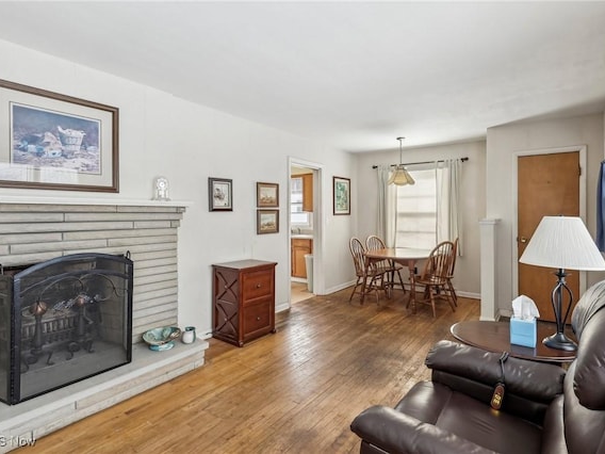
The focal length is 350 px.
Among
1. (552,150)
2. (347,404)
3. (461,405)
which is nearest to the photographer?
(461,405)

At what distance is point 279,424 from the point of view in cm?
219

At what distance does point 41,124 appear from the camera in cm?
250

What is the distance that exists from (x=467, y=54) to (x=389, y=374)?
8.15 ft

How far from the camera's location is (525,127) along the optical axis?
416 cm

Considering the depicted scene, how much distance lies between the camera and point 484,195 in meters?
5.14

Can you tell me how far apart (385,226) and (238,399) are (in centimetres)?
417

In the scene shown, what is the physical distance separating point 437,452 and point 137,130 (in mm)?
3104

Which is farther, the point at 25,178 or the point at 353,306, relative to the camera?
the point at 353,306

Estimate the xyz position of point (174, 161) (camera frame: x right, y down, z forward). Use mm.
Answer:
(-1205, -618, 3361)

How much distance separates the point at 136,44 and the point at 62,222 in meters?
1.33

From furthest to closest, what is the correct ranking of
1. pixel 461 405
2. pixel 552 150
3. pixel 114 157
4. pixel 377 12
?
pixel 552 150, pixel 114 157, pixel 377 12, pixel 461 405

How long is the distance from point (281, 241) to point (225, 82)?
2.23 metres

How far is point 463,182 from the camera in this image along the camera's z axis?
5302mm

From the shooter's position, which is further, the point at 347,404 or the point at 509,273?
the point at 509,273

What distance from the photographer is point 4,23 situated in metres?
2.15

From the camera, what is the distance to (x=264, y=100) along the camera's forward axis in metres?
3.43

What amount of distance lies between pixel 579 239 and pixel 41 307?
3.18 metres

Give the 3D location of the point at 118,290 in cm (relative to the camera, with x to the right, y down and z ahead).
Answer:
(-141, 49, 276)

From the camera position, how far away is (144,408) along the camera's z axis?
94.5 inches

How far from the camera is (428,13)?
1.90 m

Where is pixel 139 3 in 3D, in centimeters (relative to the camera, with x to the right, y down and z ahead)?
(-86, -118, 189)

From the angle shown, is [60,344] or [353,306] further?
[353,306]
